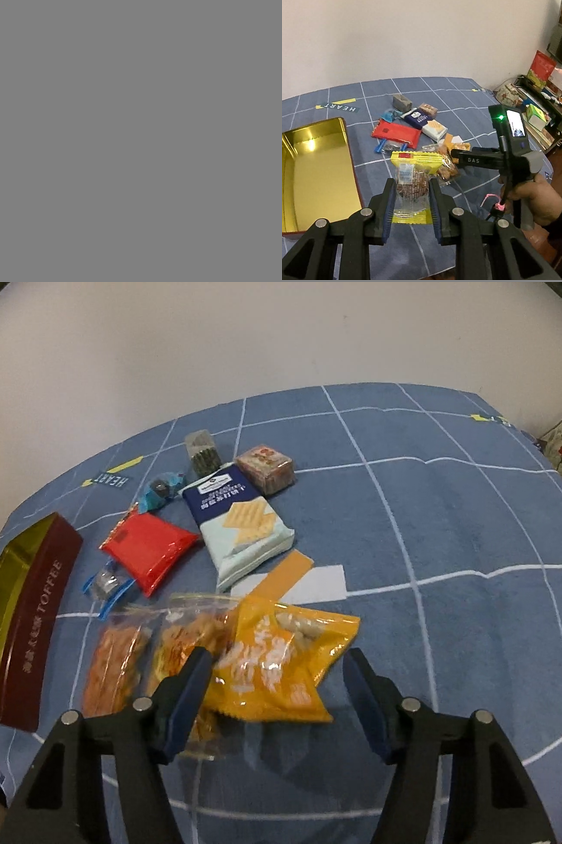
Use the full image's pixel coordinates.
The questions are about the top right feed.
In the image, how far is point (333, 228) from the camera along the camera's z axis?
0.200 feet

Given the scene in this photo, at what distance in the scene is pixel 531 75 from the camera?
2.782 feet

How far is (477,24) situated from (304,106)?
2.508 feet

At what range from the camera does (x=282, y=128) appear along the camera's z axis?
30.9 centimetres

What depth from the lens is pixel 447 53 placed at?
58.0 centimetres

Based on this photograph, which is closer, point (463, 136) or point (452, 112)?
point (463, 136)

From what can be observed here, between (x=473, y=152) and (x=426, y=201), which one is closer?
(x=426, y=201)

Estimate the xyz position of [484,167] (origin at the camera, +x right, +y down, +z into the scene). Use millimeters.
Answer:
(98, 42, 221)

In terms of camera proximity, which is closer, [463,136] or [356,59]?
[463,136]

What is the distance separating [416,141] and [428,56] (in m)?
0.408

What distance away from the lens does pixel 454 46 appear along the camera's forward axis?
22.09 inches

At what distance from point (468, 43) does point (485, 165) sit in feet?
1.986

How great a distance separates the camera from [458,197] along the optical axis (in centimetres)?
28.1

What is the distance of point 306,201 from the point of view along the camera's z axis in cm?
20.8

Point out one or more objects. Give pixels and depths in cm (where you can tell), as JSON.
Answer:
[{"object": "plain white wall", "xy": [388, 26], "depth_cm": 40.8}, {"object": "blue grid-patterned cloth", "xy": [438, 90], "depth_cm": 55.9}, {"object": "cluttered dark shelf", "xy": [544, 114]}]

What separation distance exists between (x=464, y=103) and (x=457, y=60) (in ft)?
0.815

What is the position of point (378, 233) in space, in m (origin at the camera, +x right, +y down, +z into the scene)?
(-0.021, 0.045, 0.061)

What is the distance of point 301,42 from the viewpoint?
0.300 m
